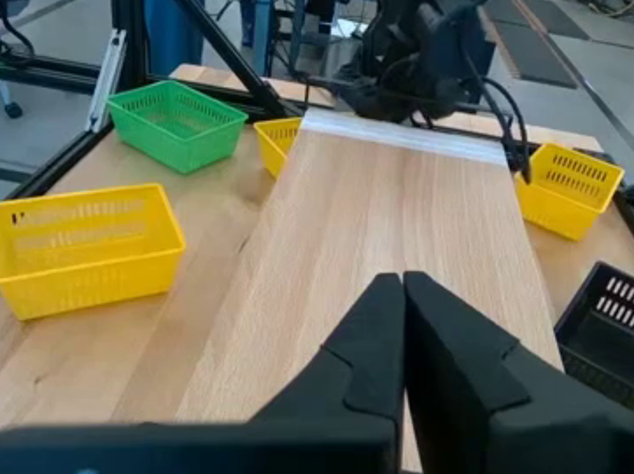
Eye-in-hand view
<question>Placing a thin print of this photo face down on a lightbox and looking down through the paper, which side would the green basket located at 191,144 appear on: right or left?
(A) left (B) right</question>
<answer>B</answer>
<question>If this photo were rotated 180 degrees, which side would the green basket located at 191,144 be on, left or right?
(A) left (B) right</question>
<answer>B</answer>
